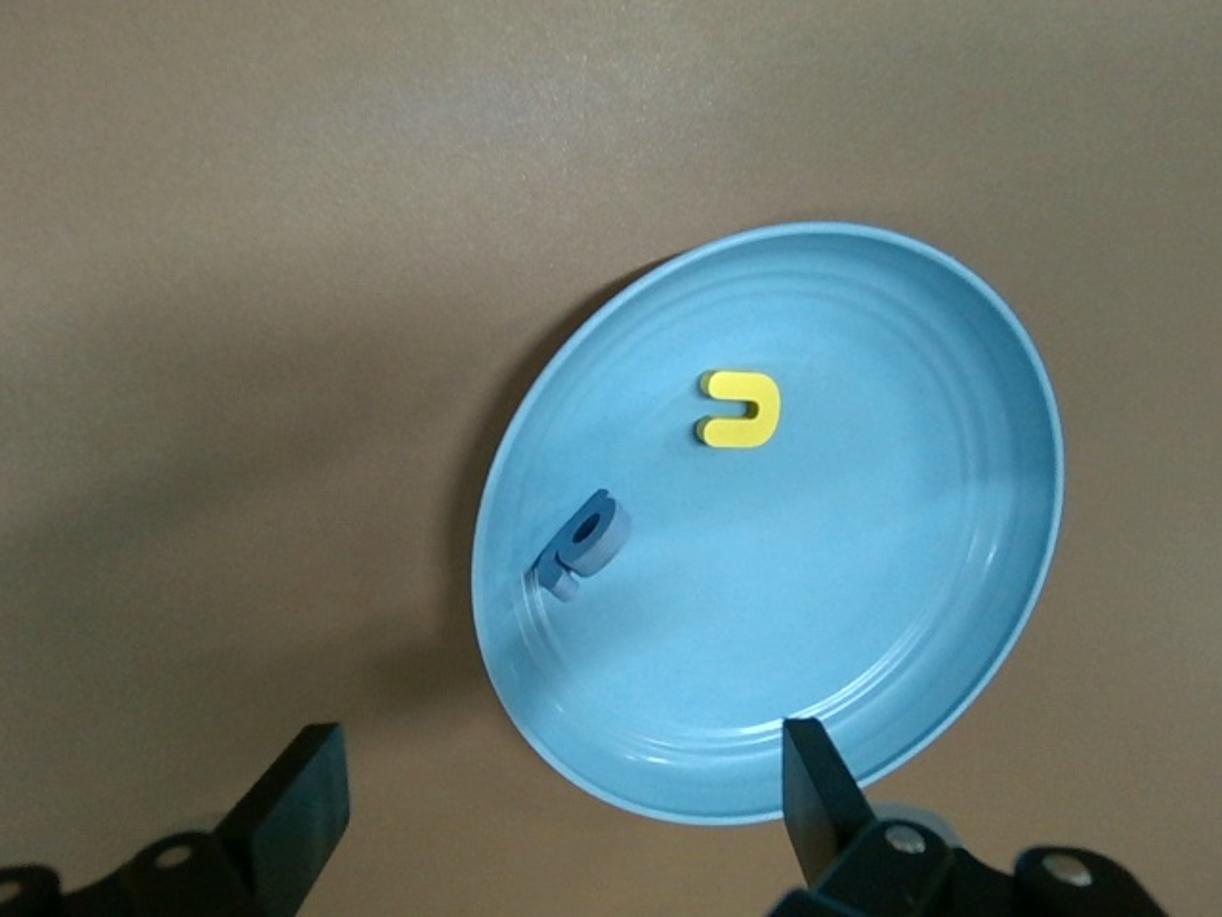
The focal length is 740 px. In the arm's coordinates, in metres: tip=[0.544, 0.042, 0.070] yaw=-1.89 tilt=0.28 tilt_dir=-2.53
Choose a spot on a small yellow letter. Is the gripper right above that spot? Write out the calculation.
Small yellow letter: at (766, 409)
Where the gripper would land: (529, 604)
Gap right in the image ≈ 0.076 m
Gap up in the image ≈ 0.055 m
Image right, in the arm's axes = (cos(yaw), sin(yaw)) = (cos(-1.89), sin(-1.89)) = (-0.314, -0.949)
Image up, in the arm's axes = (-sin(yaw), cos(yaw)) = (0.949, -0.314)
Move = gap right × image right + gap up × image up = 0.076 × (-0.314, -0.949) + 0.055 × (0.949, -0.314) = (0.028, -0.089) m
Target = tip + move = (0.544, 0.042) + (0.028, -0.089) = (0.572, -0.047) m
Distance to move = √(0.028² + (-0.089)²) = 0.093 m
Lined up (within 0.02 m)? 0.093 ≥ 0.02, so no
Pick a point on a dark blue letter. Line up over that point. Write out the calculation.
Dark blue letter: at (583, 547)
Where the gripper would land: (529, 604)
Gap right in the image ≈ 0.015 m
Gap up in the image ≈ 0.021 m
Image right, in the arm's axes = (cos(yaw), sin(yaw)) = (cos(-1.89), sin(-1.89)) = (-0.314, -0.949)
Image up, in the arm's axes = (-sin(yaw), cos(yaw)) = (0.949, -0.314)
Move = gap right × image right + gap up × image up = 0.015 × (-0.314, -0.949) + 0.021 × (0.949, -0.314) = (0.015, -0.021) m
Target = tip + move = (0.544, 0.042) + (0.015, -0.021) = (0.559, 0.021) m
Distance to move = √(0.015² + (-0.021)²) = 0.026 m
Already lined up (within 0.02 m)? 0.026 ≥ 0.02, so no
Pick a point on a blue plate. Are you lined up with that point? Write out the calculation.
Blue plate: at (953, 631)
Where the gripper would land: (529, 604)
Gap right in the image ≈ 0.152 m
Gap up in the image ≈ -0.031 m
Image right, in the arm's axes = (cos(yaw), sin(yaw)) = (cos(-1.89), sin(-1.89)) = (-0.314, -0.949)
Image up, in the arm's axes = (-sin(yaw), cos(yaw)) = (0.949, -0.314)
Move = gap right × image right + gap up × image up = 0.152 × (-0.314, -0.949) + (-0.031) × (0.949, -0.314) = (-0.077, -0.135) m
Target = tip + move = (0.544, 0.042) + (-0.077, -0.135) = (0.467, -0.093) m
Distance to move = √((-0.077)² + (-0.135)²) = 0.155 m
Lined up (within 0.02 m)? 0.155 ≥ 0.02, so no
